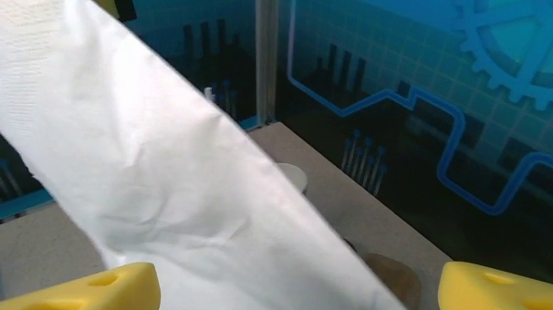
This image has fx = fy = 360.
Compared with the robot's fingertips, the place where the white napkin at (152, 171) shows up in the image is higher.
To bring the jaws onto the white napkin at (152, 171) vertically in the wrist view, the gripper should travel 0.4 centimeters up.
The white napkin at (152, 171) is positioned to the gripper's left.
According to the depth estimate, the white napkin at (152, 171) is 13.5 centimeters from the camera.
